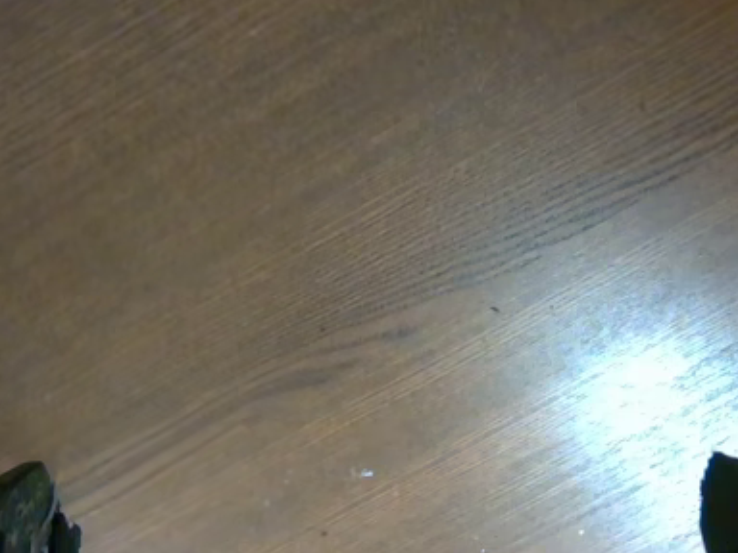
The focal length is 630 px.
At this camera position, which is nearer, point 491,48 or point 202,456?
point 491,48

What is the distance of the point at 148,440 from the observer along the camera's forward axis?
0.333m

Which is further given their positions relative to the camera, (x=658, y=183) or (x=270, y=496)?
(x=270, y=496)

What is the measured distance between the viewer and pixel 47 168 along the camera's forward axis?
0.297 metres

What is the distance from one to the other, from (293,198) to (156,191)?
0.220 ft

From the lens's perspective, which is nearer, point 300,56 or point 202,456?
point 300,56

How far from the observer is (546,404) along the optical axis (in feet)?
1.142

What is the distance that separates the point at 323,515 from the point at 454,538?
7.7cm

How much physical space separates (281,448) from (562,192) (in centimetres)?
20.2

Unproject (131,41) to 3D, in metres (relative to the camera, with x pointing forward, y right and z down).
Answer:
(0.288, -0.111, -0.111)

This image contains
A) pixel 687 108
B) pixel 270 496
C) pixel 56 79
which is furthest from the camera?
pixel 270 496

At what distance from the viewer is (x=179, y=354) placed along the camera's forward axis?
324 mm

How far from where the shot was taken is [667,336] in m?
0.345

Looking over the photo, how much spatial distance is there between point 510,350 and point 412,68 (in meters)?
0.156

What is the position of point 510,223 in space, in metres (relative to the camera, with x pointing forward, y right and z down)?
(0.324, 0.073, -0.027)

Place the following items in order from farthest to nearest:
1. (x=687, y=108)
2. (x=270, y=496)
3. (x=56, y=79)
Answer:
(x=270, y=496), (x=687, y=108), (x=56, y=79)

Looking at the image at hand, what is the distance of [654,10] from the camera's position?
0.306 metres

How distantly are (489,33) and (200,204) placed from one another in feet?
0.537

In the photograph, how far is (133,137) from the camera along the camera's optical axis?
11.72 inches

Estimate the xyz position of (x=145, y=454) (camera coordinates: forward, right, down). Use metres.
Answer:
(0.334, -0.121, 0.096)

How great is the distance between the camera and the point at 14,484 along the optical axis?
0.083 metres

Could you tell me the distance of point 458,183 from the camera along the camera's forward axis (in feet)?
1.039
